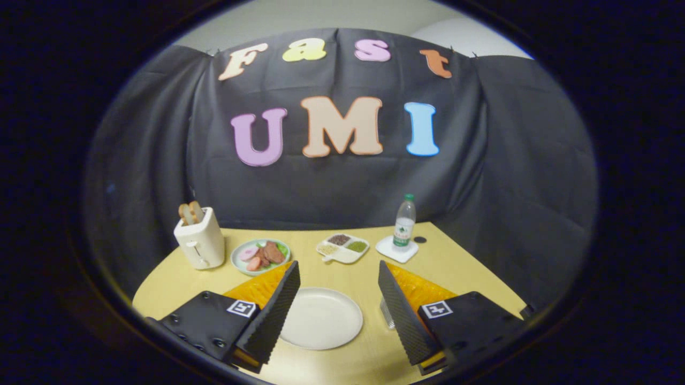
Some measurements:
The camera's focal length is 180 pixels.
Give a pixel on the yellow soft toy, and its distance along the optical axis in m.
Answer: I can't find the yellow soft toy in this picture.
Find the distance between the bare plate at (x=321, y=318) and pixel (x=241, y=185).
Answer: Estimated: 0.779m.
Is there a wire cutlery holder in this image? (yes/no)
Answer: No.
